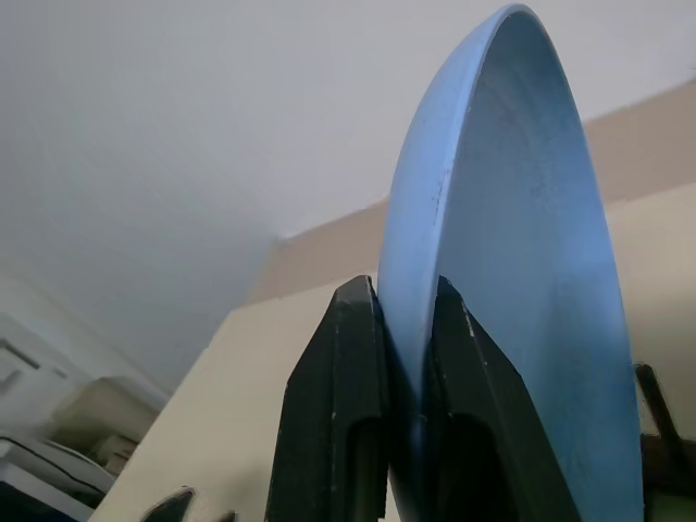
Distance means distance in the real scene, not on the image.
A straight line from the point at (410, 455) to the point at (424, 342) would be 17 mm long.
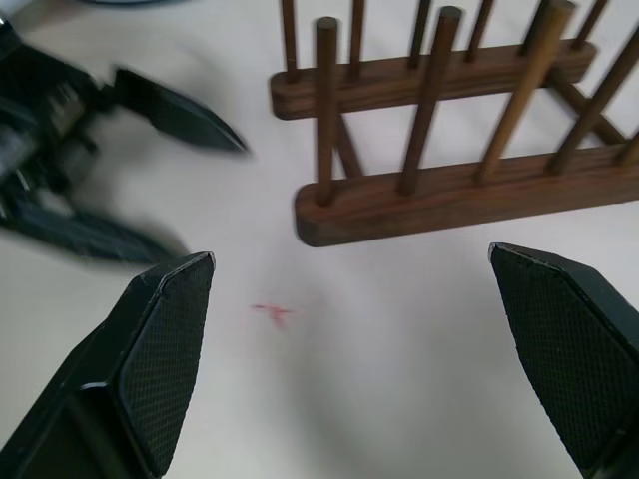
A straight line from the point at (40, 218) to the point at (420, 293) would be 151 mm long.
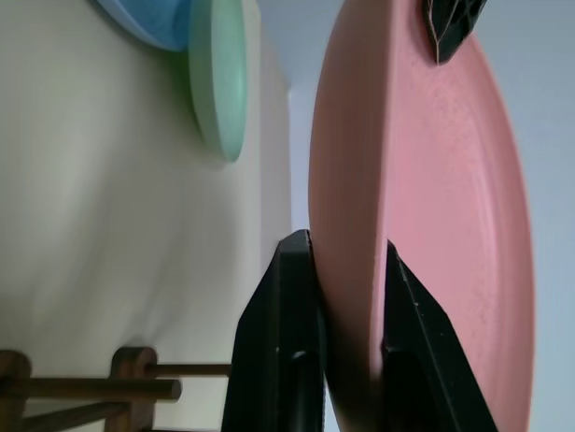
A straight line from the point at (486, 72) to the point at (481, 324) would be 129 mm long.
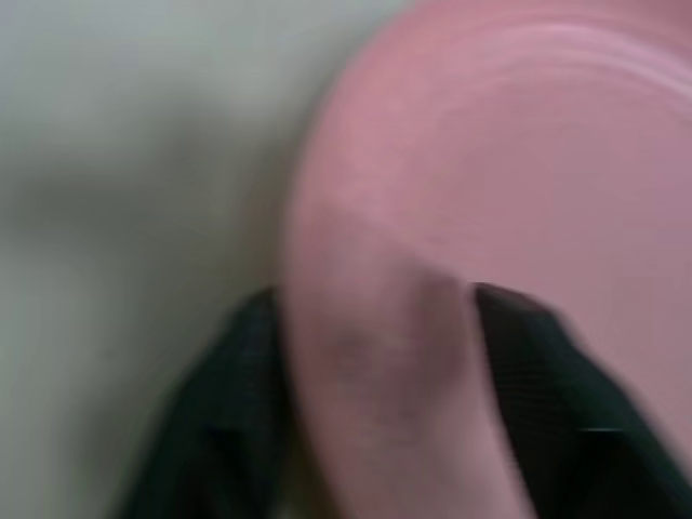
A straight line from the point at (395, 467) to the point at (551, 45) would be 134 mm long.
